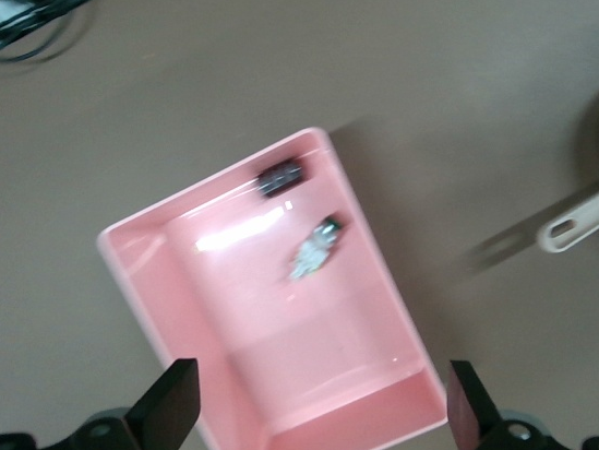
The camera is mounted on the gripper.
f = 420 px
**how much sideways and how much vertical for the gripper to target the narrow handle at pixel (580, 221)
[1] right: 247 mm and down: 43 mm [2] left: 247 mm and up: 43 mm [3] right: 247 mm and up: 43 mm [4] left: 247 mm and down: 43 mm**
[3]

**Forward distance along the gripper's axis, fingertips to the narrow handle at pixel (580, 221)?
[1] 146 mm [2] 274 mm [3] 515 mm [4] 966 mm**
[2]

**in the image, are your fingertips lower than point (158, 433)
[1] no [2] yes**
[1]

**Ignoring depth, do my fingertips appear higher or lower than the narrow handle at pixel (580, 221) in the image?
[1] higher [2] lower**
[2]

